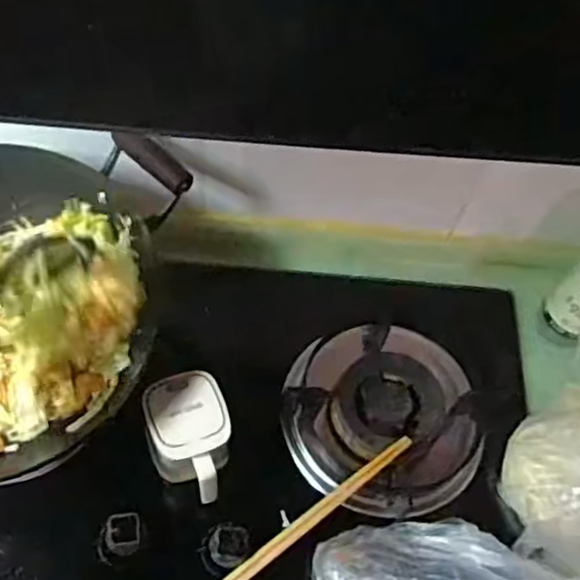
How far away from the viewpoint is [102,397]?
2.078 feet

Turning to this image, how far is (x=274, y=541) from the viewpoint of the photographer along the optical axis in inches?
26.18

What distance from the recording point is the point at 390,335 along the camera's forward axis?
2.530ft

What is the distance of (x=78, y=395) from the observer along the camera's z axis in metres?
0.643

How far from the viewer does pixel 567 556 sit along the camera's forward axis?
65.2 centimetres

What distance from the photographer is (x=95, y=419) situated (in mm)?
625

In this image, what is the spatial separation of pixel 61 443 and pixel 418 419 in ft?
1.229

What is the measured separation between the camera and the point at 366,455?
2.354ft

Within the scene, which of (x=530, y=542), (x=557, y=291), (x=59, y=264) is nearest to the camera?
(x=59, y=264)

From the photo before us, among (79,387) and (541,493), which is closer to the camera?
(79,387)

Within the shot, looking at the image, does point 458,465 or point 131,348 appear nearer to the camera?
point 131,348

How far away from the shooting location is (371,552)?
2.124 feet

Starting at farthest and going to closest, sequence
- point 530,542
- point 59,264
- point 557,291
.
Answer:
point 557,291
point 530,542
point 59,264

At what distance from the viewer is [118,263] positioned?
62.9 cm

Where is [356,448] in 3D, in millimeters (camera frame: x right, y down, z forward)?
(71, 169, 721)

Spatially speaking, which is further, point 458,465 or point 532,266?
point 532,266

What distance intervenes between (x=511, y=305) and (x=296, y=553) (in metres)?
0.412

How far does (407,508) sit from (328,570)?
4.07 inches

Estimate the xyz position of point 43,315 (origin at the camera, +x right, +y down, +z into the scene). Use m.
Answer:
(-0.220, 0.023, 0.593)

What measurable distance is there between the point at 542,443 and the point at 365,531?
0.207 m

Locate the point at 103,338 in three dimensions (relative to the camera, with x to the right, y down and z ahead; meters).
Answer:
(-0.177, 0.046, 0.632)

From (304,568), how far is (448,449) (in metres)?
0.200

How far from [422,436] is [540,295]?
0.803 ft
